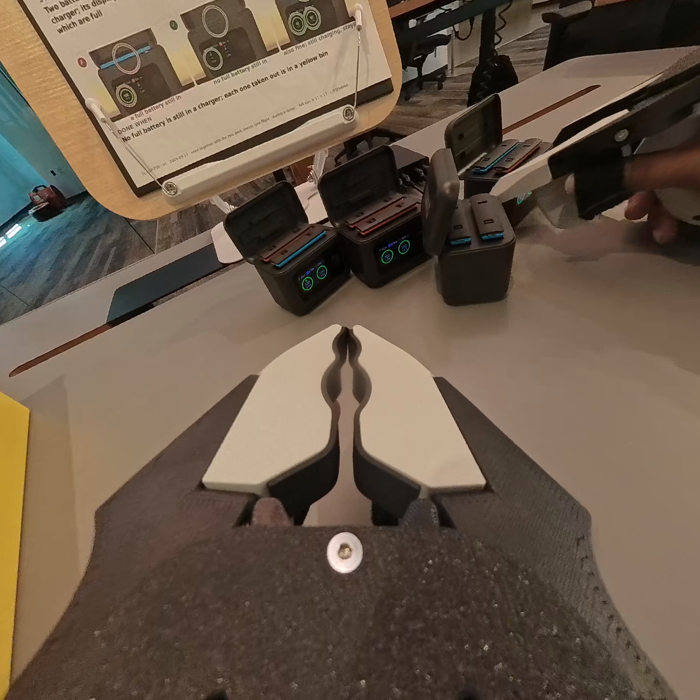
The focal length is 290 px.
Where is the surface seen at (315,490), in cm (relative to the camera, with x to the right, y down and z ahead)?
(-0.9, 3.4, 7.2)

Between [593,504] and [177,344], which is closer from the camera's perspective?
[593,504]

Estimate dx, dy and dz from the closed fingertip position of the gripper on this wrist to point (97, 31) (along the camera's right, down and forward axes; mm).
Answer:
(-217, -266, 110)

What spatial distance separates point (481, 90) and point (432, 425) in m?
2.118

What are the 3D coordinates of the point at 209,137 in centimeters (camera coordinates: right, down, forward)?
(-13.8, -20.8, 28.8)

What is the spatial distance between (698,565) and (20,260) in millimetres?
5523

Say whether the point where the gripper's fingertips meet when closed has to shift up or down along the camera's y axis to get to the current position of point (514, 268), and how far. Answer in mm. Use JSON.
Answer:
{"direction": "up", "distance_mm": 58}

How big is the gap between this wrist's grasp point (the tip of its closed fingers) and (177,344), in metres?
0.235

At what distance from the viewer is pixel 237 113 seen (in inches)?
11.30

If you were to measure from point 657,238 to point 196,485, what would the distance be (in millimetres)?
317

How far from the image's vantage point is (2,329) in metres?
0.449

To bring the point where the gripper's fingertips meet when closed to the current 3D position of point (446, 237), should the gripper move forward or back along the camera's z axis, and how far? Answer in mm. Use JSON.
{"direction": "forward", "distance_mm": 46}

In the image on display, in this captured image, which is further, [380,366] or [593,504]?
[593,504]

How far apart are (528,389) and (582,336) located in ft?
0.177

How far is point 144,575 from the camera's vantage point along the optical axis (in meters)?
0.049

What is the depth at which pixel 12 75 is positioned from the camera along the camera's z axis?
25.3 cm

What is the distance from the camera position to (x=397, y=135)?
8.214 ft

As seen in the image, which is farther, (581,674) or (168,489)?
(168,489)

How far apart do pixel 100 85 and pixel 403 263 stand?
0.317 meters

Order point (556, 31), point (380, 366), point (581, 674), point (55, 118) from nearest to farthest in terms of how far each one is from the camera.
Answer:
1. point (581, 674)
2. point (380, 366)
3. point (55, 118)
4. point (556, 31)

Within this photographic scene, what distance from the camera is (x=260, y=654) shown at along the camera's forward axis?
39 mm

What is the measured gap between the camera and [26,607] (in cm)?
16.7

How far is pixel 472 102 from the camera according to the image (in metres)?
2.064

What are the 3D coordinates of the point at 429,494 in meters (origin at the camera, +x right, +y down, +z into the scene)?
(0.017, 0.031, 0.062)

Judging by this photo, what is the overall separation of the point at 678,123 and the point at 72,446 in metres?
0.468

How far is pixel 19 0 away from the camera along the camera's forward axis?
0.240m

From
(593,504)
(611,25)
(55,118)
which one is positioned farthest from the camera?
(611,25)
